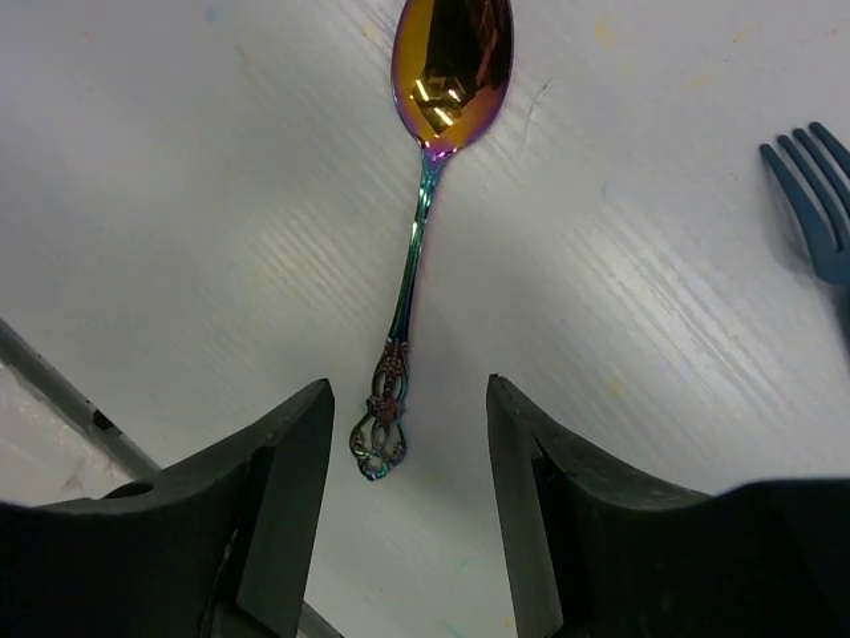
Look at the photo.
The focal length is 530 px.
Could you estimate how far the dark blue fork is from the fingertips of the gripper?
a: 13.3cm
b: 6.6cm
a: 13.3cm

